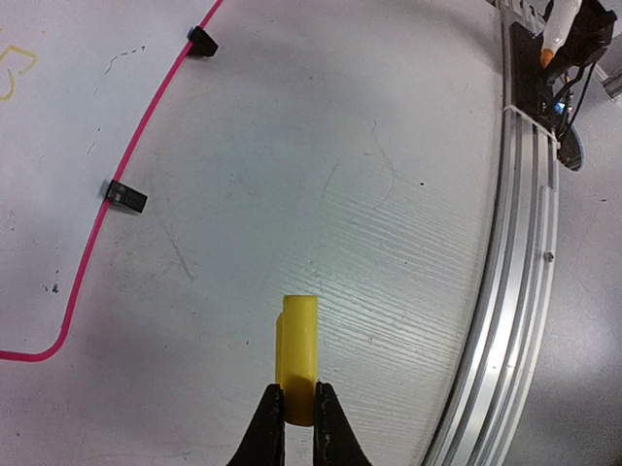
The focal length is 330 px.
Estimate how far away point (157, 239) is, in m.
0.230
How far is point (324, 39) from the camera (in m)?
0.305
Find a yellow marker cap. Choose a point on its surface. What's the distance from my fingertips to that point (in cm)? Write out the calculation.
Where the fingertips would meet: pixel (303, 394), depth ≈ 9.4 cm
Yellow marker cap: pixel (296, 324), depth ≈ 8.9 cm
Forward = object depth − fingertip depth = 8.9 − 9.4 = -0.5 cm
Right of the fingertips ≈ -0.2 cm
Down from the fingertips ≈ -2.5 cm
Total distance = √(forward² + right² + down²) = √((-0.5)² + (-0.2)² + (-2.5)²) = 2.6 cm
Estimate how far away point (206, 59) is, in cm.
27.3
